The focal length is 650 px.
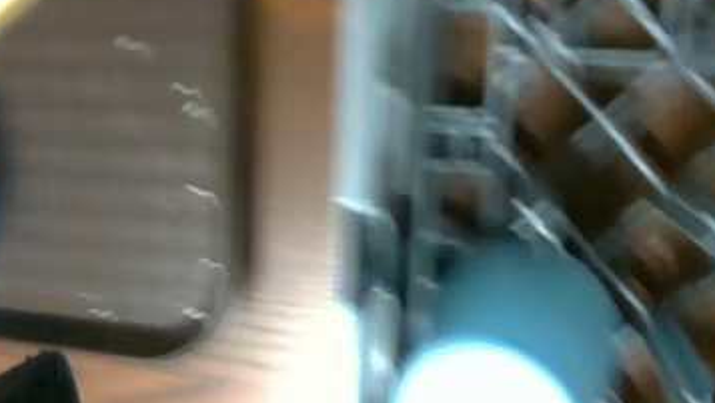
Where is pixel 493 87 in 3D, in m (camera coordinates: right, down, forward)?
(0.058, -0.048, 0.271)

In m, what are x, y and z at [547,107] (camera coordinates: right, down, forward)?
(0.080, -0.039, 0.267)

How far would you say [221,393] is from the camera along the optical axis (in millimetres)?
338

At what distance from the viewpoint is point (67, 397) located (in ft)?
0.32

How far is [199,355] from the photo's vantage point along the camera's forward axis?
0.34m

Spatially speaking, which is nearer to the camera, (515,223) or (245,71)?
(515,223)

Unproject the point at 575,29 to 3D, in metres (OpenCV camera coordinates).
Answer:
(0.088, -0.070, 0.255)

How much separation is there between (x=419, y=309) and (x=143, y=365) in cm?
15.6

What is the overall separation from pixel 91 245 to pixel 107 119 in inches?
2.59

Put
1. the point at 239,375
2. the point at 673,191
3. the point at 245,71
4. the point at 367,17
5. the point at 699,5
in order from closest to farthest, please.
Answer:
the point at 367,17 → the point at 699,5 → the point at 673,191 → the point at 245,71 → the point at 239,375

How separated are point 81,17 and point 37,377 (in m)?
0.27

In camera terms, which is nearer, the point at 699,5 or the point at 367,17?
the point at 367,17

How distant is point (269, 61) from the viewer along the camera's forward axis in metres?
0.30

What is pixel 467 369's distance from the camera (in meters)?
0.20

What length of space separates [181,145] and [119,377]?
0.13 metres

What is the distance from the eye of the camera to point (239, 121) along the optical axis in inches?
12.05

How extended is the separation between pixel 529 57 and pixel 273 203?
0.446 feet

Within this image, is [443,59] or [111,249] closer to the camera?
[443,59]

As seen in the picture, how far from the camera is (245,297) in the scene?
0.32m

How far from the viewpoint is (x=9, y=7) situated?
0.33m

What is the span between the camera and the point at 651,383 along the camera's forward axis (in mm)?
279

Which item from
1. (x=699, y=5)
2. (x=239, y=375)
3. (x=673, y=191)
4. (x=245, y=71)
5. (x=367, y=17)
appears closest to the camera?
(x=367, y=17)

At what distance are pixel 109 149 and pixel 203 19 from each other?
0.08 meters
